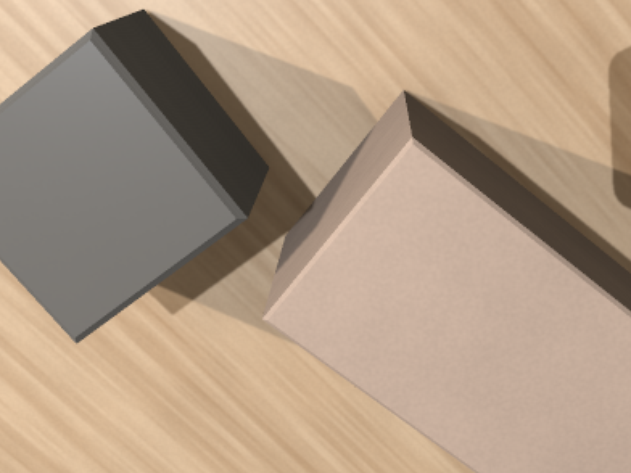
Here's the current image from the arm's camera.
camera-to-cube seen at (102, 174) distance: 16.3 cm
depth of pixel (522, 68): 19.2 cm
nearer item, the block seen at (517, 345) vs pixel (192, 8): The block seen at (517, 345)
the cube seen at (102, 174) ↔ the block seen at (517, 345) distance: 7.4 cm
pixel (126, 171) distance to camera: 16.3 cm
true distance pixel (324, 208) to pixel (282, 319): 3.0 cm
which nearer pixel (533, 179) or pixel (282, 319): Pixel (282, 319)
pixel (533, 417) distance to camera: 16.4 cm
